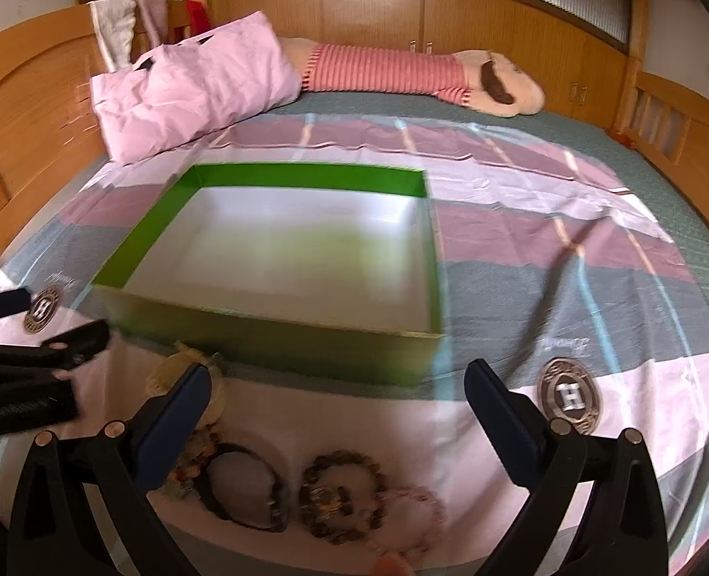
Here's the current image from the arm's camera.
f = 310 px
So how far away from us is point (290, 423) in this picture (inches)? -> Looks like 7.9 in.
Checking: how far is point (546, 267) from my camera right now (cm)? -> I'd estimate 31.1 cm.
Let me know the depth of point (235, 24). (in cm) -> I'd say 55.2 cm.
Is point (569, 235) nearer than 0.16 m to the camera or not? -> No
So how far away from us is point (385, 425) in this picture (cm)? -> 20.2 cm.
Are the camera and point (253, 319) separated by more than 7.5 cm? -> Yes
